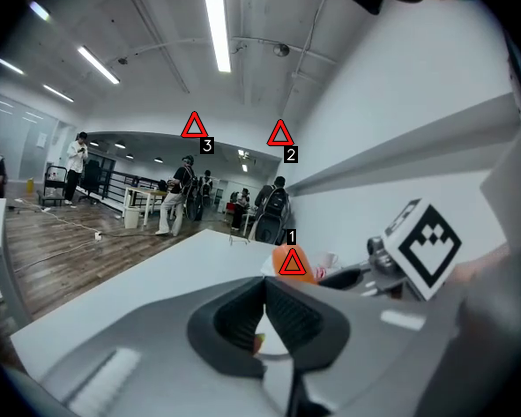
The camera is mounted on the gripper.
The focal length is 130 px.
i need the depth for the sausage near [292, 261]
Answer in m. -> ~0.16 m
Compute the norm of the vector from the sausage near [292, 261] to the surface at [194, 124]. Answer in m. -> ~3.37 m
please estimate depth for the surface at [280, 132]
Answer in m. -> ~2.69 m
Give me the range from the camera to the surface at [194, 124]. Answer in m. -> ~2.48 m
